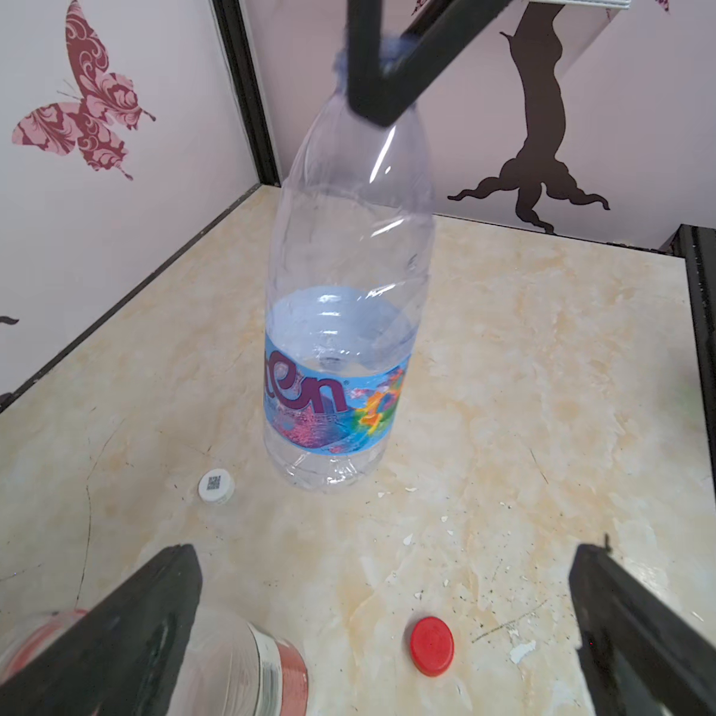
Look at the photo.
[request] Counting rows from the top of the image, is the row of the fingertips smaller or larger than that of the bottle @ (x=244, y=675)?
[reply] Smaller
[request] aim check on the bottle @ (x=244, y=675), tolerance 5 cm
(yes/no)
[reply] No
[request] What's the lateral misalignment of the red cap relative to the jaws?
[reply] 3.9 cm to the right
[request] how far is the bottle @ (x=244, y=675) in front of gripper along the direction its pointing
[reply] Approximately 3.0 cm
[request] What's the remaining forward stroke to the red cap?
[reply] Approximately 9.8 cm
